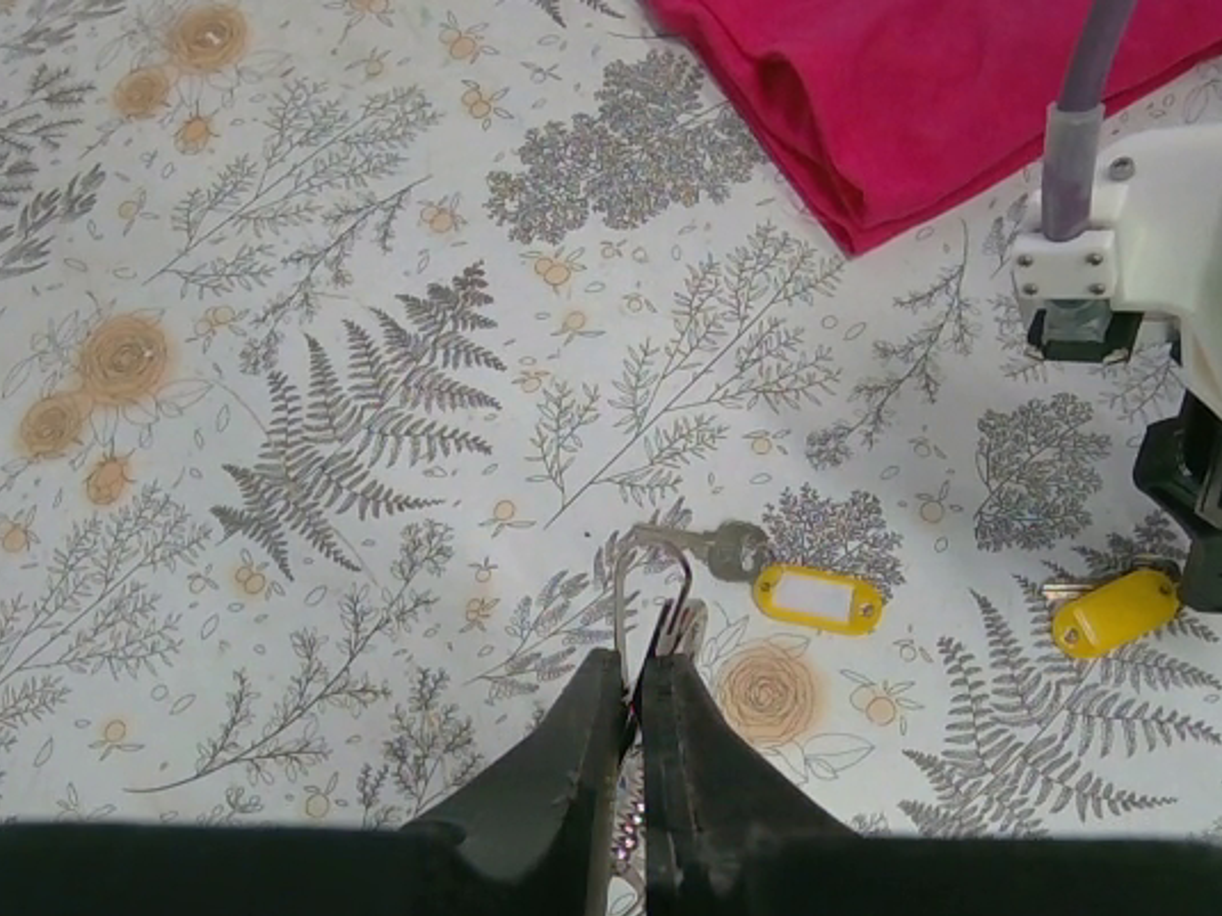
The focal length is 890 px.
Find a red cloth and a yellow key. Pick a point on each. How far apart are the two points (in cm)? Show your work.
Red cloth: at (889, 108), depth ≈ 36.2 cm
Yellow key: at (1134, 604), depth ≈ 33.0 cm
Gap in the image plane ≈ 21.8 cm
Depth gap = 36.2 - 33.0 = 3.2 cm
Straight-line distance = √(gap in the image plane² + depth gap²) = √(21.8² + 3.2²) = 22.0 cm
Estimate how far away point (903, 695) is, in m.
0.333
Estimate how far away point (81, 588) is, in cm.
36.3
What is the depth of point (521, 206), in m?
0.394
